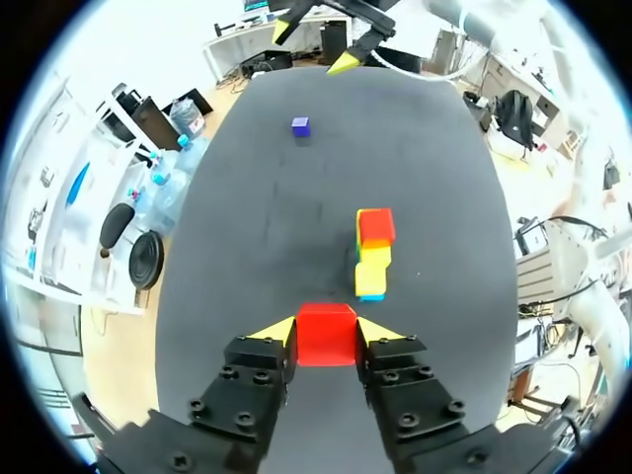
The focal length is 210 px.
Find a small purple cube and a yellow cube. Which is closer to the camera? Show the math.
Small purple cube: pixel (301, 122), depth ≈ 36.4 cm
Yellow cube: pixel (369, 276), depth ≈ 20.5 cm
Compare the depths: 20.5 < 36.4
Closer: yellow cube
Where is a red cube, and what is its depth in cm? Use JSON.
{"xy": [326, 325], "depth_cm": 9.5}
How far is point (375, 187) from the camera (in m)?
0.337
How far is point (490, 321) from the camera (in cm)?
24.5
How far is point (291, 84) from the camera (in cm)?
47.6
